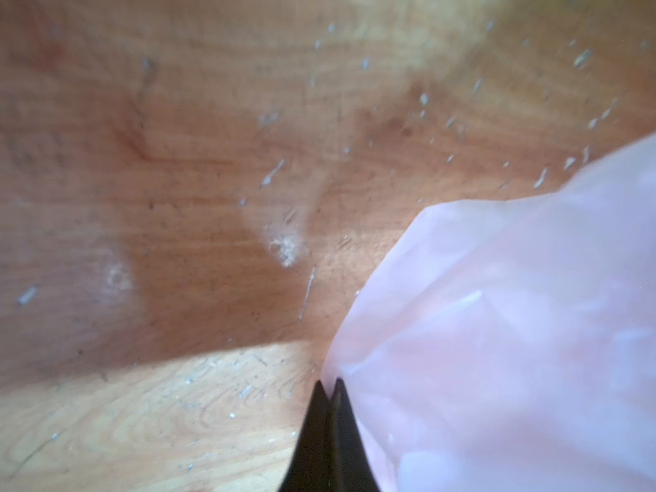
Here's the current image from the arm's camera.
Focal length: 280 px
How far from the camera would you say the point at column 321, row 189 is? The point at column 321, row 189 is at a depth of 9 cm.
Work out how far the point at column 156, row 90 is from the camera's viewpoint. The camera sees the point at column 156, row 90 at a depth of 6 cm.
Give the depth of the point at column 165, row 351 relative to the camera. The image puts the point at column 165, row 351 at a depth of 9 cm.
Find the depth of the point at column 461, row 176. Relative to the camera, the point at column 461, row 176 sits at a depth of 11 cm.
the point at column 148, row 332 or the point at column 425, row 218 nearer to camera Between the point at column 148, row 332 and the point at column 425, row 218, the one more in the foreground is the point at column 148, row 332.
